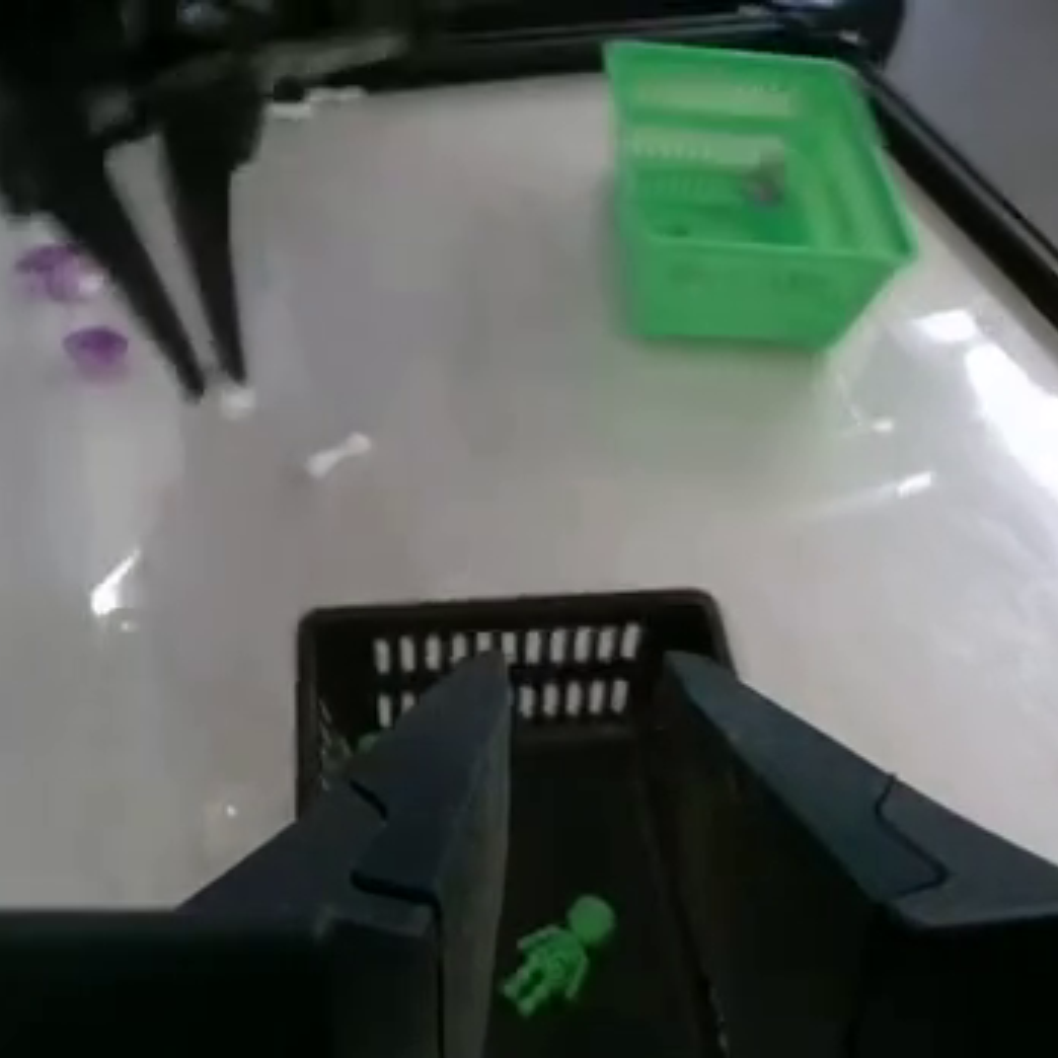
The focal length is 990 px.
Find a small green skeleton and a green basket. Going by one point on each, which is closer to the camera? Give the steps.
Small green skeleton: at (554, 947), depth ≈ 24.9 cm
Green basket: at (764, 211), depth ≈ 47.4 cm
Comparison: 24.9 < 47.4
Closer to the camera: small green skeleton
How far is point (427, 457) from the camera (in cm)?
36.2
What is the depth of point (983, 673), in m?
0.33
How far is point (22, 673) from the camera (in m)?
0.29
